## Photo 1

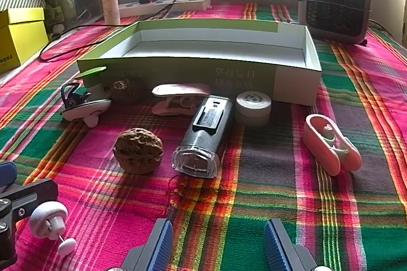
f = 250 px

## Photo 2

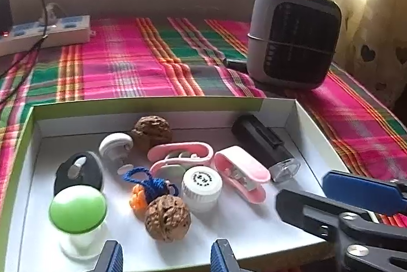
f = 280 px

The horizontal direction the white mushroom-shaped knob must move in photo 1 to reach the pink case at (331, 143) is right.
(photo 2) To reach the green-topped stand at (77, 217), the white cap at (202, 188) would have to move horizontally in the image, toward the left.
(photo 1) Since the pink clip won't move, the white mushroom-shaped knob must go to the right in the image to meet it.
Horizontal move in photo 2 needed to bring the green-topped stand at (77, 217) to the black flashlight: right.
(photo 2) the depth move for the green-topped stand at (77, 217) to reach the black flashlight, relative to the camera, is farther
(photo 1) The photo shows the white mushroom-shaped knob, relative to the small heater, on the left.
